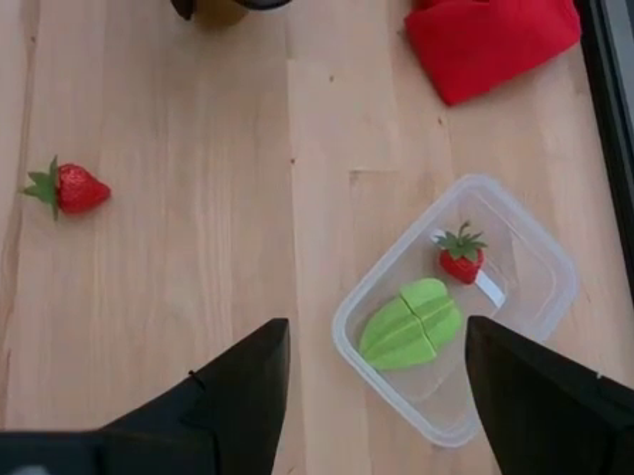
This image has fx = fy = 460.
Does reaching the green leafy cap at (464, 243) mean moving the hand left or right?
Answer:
My answer: right.
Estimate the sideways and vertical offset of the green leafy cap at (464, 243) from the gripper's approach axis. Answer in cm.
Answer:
Move 9.2 centimetres right and 5.9 centimetres down.
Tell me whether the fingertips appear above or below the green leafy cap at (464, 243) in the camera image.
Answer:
In the camera image, the fingertips are below the green leafy cap at (464, 243).
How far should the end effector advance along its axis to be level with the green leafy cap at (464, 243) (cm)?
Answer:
Still 24.3 centimetres.
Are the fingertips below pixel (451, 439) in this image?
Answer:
No.
